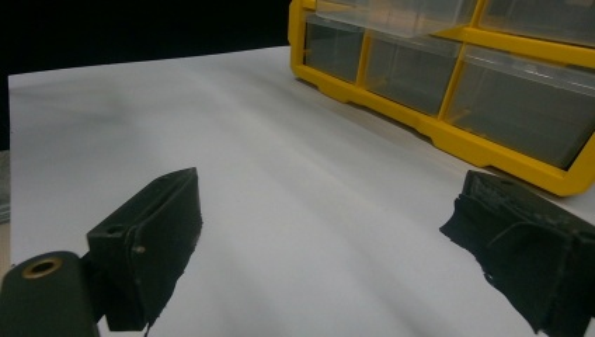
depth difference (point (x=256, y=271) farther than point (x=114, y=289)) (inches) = 4.8
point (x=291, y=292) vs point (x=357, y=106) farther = point (x=357, y=106)
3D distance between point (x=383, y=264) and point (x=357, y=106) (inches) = 10.6
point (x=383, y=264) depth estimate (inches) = 7.8
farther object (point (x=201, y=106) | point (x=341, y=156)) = point (x=201, y=106)
